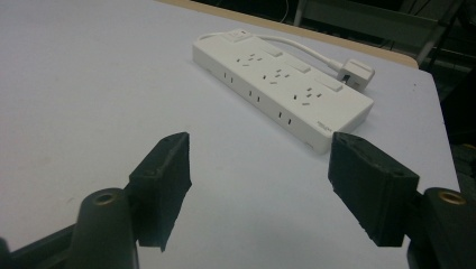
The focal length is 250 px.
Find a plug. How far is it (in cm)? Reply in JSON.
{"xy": [356, 73], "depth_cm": 28.3}
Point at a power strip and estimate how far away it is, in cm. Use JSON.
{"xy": [312, 104], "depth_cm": 24.3}
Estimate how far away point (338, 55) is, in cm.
37.2
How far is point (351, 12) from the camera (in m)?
1.47
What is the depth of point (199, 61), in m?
0.32
